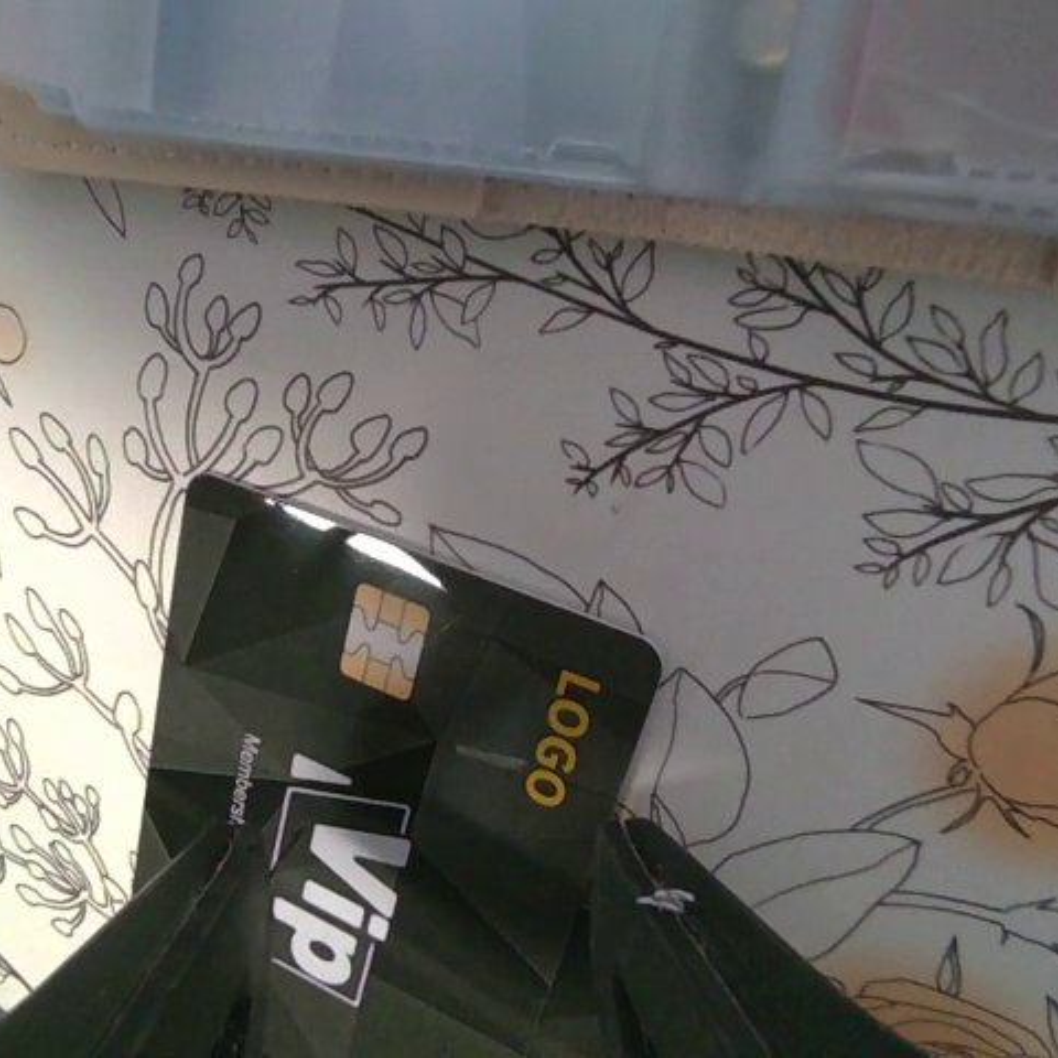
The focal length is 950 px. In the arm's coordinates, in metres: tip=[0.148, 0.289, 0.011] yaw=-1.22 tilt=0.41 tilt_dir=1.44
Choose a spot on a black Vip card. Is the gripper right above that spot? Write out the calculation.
Black Vip card: at (404, 710)
Going straight down, the gripper lands at: (469, 837)
Error right in the image ≈ -0.007 m
Error up in the image ≈ 0.013 m
Image right, in the arm's axes = (cos(yaw), sin(yaw)) = (cos(-1.22), sin(-1.22)) = (0.344, -0.939)
Image up, in the arm's axes = (-sin(yaw), cos(yaw)) = (0.939, 0.344)
Move = error right × image right + error up × image up = -0.007 × (0.344, -0.939) + 0.013 × (0.939, 0.344) = (0.010, 0.011) m
New position = tip + move = (0.148, 0.289) + (0.010, 0.011) = (0.158, 0.300) m
Length of the move = √(0.010² + 0.011²) = 0.015 m
Lined up (within 0.02 m)? 0.015 < 0.02, so yes
